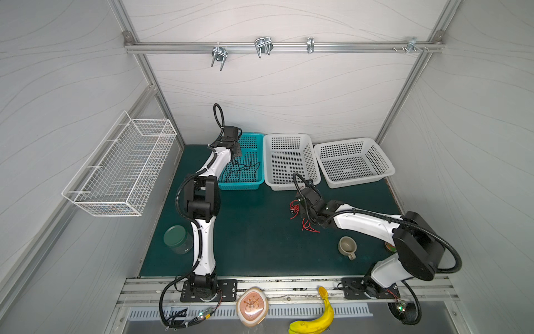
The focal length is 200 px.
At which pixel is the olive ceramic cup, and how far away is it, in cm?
(347, 245), 85.5 cm
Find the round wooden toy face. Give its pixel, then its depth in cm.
(253, 300), 70.8 cm
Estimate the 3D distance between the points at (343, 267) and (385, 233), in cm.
40.4
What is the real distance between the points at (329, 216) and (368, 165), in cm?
65.6
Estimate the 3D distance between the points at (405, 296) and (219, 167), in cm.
82.5
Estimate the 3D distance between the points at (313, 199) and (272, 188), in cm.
35.9
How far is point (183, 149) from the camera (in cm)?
125.4
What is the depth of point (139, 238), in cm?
85.1
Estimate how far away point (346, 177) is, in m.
1.014
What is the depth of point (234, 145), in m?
0.786
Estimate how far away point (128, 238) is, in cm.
79.7
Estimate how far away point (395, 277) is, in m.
0.563
